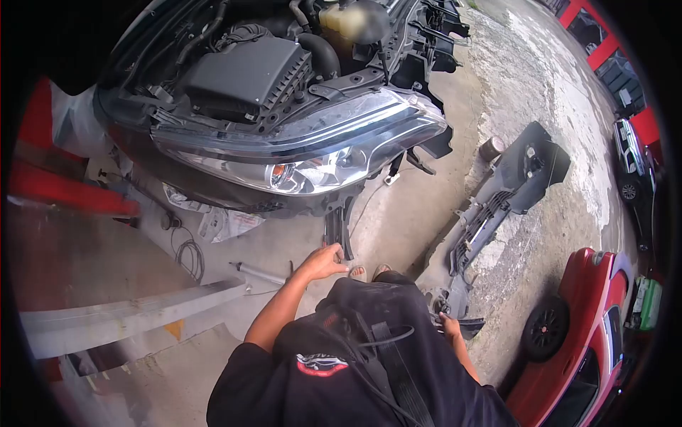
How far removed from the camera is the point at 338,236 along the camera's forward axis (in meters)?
1.429

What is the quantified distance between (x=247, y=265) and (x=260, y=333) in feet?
3.807

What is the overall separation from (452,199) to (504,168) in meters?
0.589

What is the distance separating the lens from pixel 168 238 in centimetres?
148.2

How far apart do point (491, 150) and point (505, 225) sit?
668 millimetres

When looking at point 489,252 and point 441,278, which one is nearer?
point 441,278

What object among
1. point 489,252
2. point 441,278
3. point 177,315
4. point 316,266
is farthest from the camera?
point 489,252

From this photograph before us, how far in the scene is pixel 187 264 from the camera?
1.494 m

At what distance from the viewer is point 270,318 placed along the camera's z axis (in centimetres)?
42.1

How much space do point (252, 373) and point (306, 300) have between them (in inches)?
52.25

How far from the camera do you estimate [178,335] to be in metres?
1.454

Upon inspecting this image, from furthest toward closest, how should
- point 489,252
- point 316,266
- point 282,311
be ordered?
point 489,252
point 316,266
point 282,311

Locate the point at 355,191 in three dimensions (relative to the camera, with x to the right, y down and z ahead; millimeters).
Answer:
(85, -154, 1069)

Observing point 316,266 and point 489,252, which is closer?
point 316,266

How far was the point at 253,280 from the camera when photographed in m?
1.444

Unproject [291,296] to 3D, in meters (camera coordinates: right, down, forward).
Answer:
(-0.104, 0.166, 0.461)

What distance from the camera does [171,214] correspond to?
1.363 meters

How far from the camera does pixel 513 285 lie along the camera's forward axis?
4.801ft

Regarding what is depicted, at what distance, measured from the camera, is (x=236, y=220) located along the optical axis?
1423 mm

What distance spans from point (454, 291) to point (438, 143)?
4.003 ft

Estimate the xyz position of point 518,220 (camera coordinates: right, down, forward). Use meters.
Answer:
(1.675, -0.016, 1.509)

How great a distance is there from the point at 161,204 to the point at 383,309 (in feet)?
6.016

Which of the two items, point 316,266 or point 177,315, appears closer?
point 316,266
